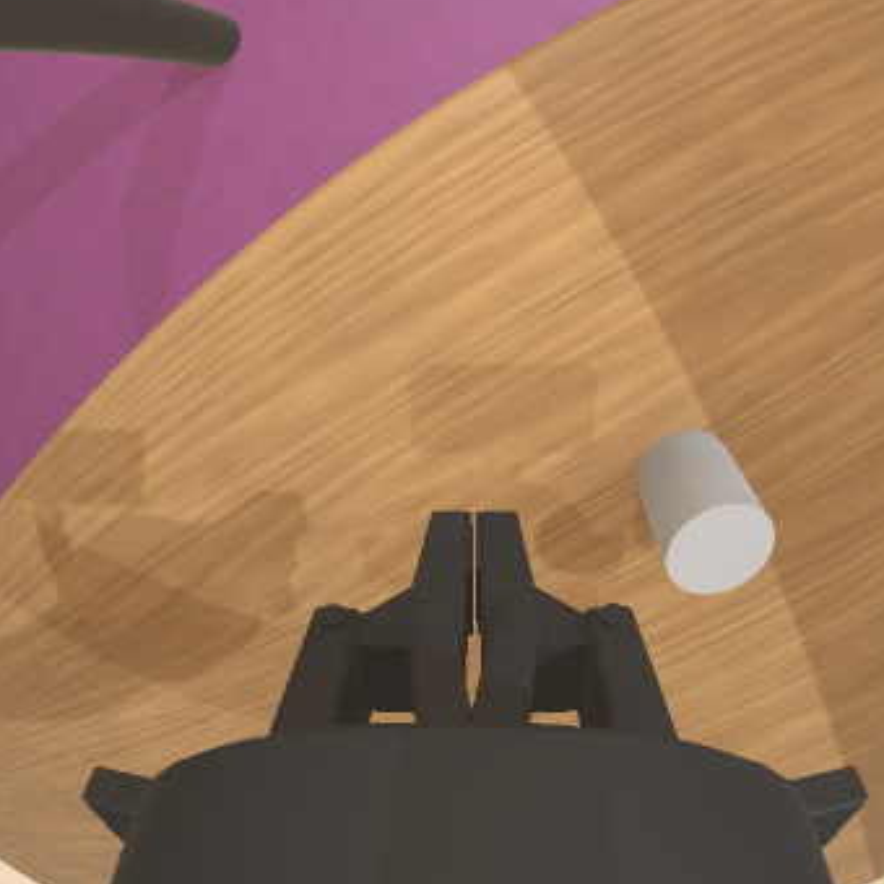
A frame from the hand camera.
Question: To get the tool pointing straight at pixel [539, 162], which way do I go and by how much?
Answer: Shift 1.9cm to the right and 7.1cm up.

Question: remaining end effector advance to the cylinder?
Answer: 4.5cm or so.

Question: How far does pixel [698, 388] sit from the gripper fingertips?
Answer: My estimate: 12.0cm.

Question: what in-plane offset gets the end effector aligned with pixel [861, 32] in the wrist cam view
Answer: You'd go 12.7cm to the right and 12.8cm up.

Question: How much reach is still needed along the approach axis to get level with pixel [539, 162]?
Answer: Approximately 9.0cm.

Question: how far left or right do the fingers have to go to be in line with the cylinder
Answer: Around 6.8cm to the right.

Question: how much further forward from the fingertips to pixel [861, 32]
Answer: Still 8.7cm.

